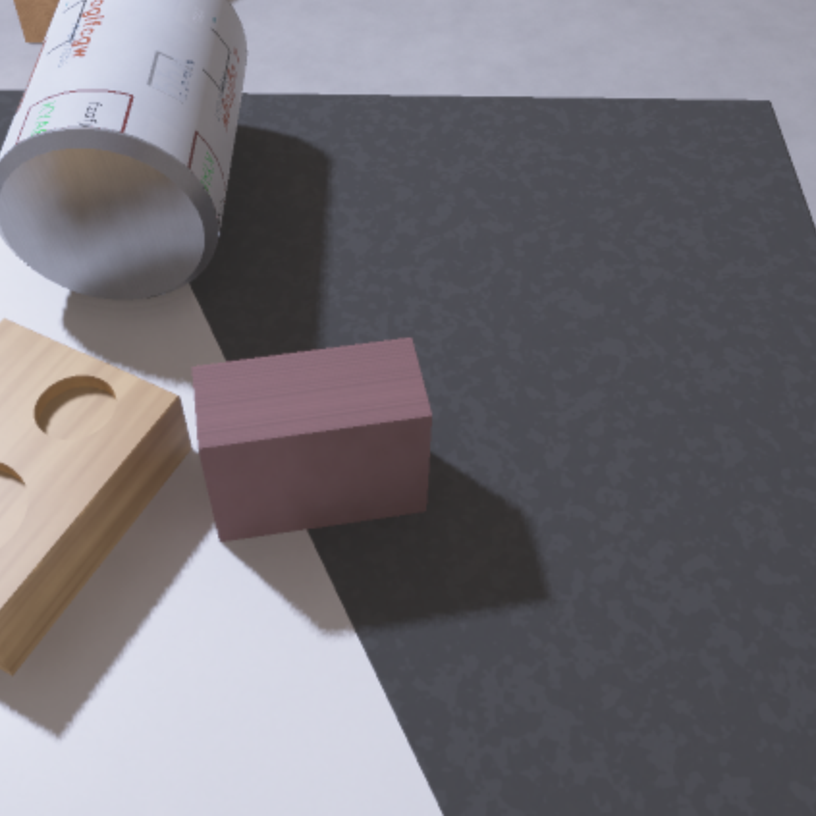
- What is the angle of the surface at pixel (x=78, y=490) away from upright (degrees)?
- 90 degrees
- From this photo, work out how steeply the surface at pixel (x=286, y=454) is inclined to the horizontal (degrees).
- 90 degrees
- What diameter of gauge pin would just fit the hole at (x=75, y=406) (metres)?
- 0.024 m
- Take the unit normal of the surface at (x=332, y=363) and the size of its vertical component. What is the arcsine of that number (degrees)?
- 90 degrees
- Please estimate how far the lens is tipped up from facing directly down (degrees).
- 38 degrees
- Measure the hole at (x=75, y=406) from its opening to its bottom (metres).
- 0.005 m
